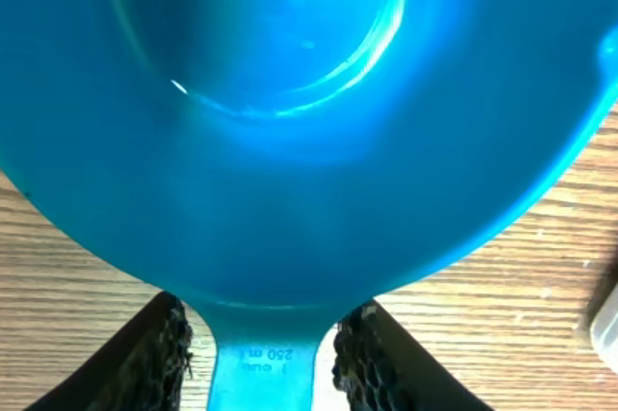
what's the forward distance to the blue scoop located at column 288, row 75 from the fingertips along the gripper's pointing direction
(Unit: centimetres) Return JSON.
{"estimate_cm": 2.9}

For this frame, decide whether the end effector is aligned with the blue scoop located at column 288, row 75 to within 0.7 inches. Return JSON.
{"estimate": false}

